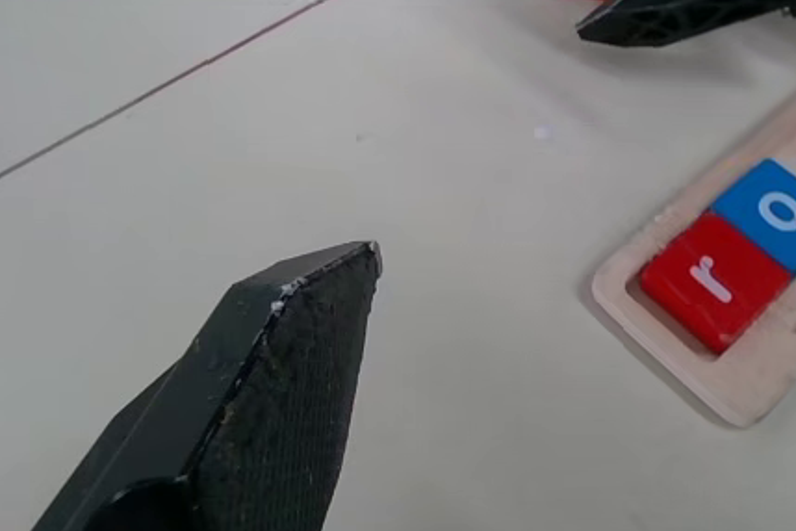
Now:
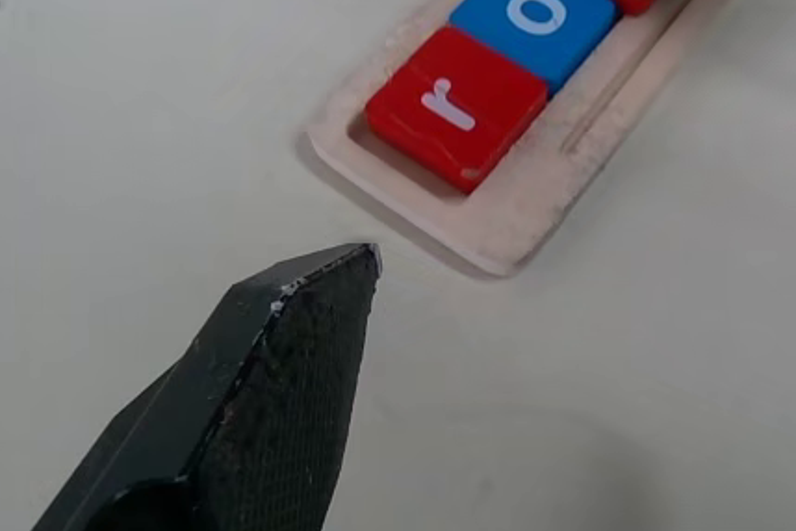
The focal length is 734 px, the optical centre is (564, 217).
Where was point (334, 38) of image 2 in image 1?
[610, 206]
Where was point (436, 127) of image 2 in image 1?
[701, 295]
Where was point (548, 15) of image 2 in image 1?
[790, 215]
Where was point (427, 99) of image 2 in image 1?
[694, 271]
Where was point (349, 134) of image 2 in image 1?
[626, 289]
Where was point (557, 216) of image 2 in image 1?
[790, 385]
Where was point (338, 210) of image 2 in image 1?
[612, 350]
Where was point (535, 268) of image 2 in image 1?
[770, 426]
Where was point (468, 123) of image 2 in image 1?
[726, 296]
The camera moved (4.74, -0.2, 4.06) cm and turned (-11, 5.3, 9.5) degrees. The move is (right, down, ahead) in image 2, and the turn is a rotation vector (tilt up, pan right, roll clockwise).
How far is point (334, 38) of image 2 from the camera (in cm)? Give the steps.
Same point in image 1: (610, 206)
Lens distortion: small
With the camera's turn undone = (610, 206) rotated by (11, -5.3, -9.5) degrees = (528, 62)
Disparity in x = 528 - 334 = 194 px
Pixels from centre = 528 - 564 = -36 px
Depth = (focal length * move right - pixels from centre * move ahead) / disparity = (734 * 4.74 - (-36) * 4.06) / 194 = (3479.16 - (-146.16)) / 194 = 3625.32 / 194 = 18.7 cm
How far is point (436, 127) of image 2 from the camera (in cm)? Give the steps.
Same point in image 1: (701, 295)
Lens distortion: small
With the camera's turn undone = (701, 295) rotated by (11, -5.3, -9.5) degrees = (631, 136)
Disparity in x = 631 - 436 = 195 px
Pixels from centre = 631 - 564 = 67 px
Depth = (focal length * move right - pixels from centre * move ahead) / disparity = (734 * 4.74 - 67 * 4.06) / 195 = (3479.16 - 272.02) / 195 = 3207.14 / 195 = 16.4 cm
